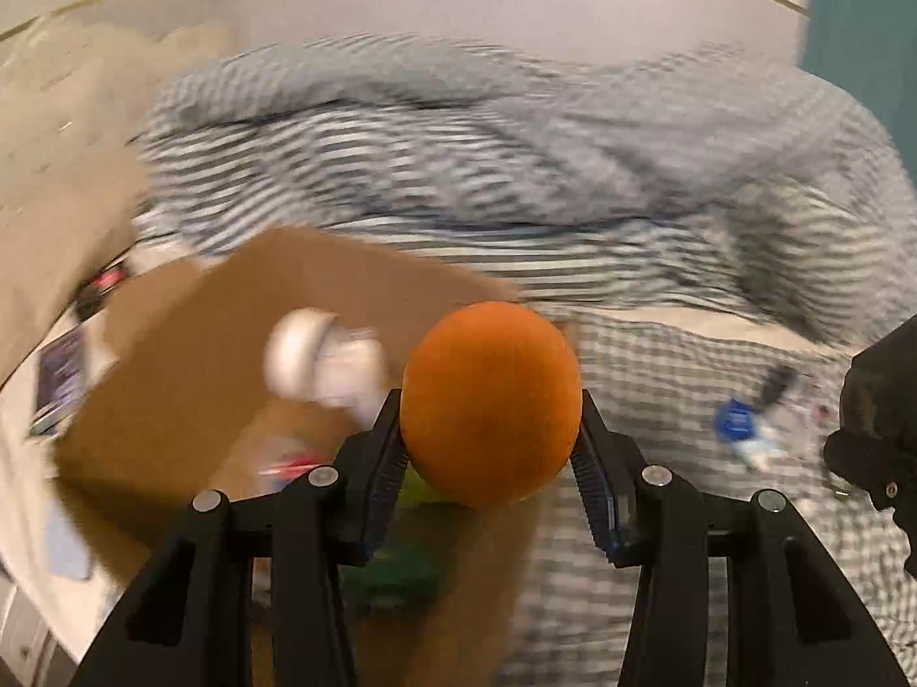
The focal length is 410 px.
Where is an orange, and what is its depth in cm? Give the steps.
Pixel: (490, 388)
Edge pixels: (400, 404), (581, 404)
Span in pixels = 581 − 400 = 181 px
Physical span ≈ 4.4 cm
Depth = focal length × physical span ÷ span in pixels = 410 × 4.4 ÷ 181 = 10.0 cm
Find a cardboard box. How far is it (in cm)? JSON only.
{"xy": [183, 415], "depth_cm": 23.3}
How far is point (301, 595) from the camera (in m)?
0.04
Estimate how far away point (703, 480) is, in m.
0.31
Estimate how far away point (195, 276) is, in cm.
24.4
